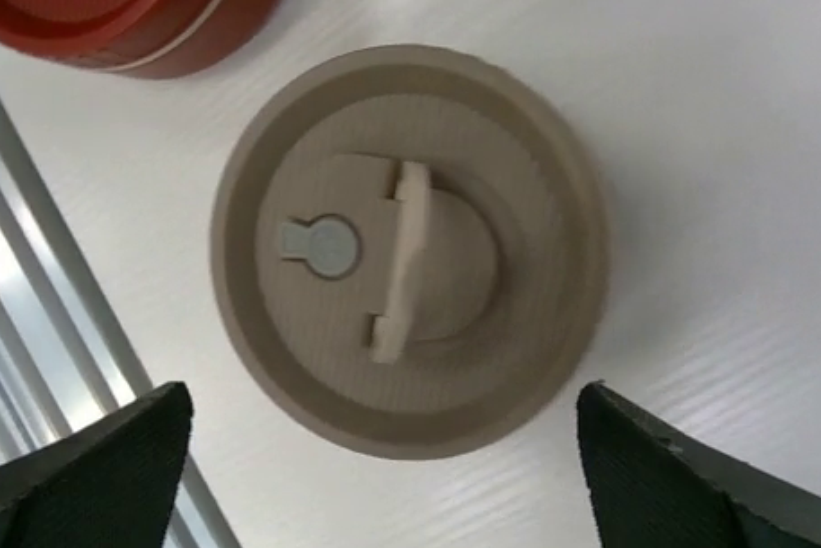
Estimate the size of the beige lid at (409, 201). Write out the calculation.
Physical size: about 11.4 cm
Endpoints: (409, 47), (409, 457)
Size in the image = 457 - 47 = 410 px
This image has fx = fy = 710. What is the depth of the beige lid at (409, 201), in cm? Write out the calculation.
Depth = focal length * physical size / size in the image = 710 * 11.4 / 410 = 19.7 cm
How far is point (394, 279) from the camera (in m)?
0.190
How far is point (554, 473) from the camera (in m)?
0.253
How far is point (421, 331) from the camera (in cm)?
19.6
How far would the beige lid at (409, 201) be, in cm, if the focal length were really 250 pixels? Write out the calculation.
Depth = focal length * physical size / size in the image = 250 * 11.4 / 410 = 7.0 cm
